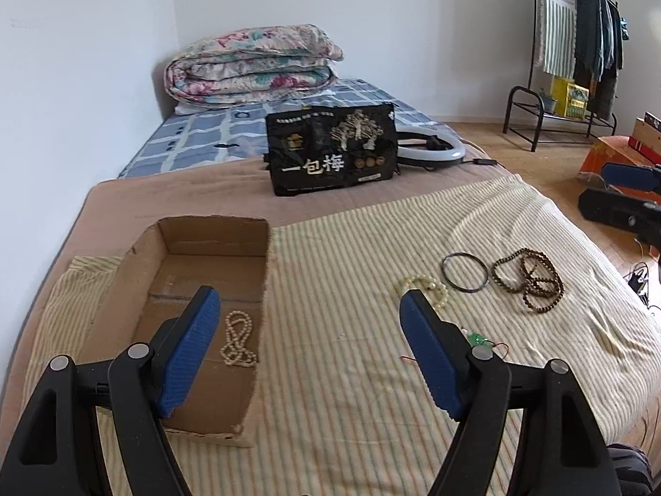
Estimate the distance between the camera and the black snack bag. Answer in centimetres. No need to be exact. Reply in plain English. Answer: Close to 50 cm.
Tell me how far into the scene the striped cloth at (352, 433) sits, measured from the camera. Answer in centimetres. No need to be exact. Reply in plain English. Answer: It's 21 cm away.
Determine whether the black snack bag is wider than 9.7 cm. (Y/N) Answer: Y
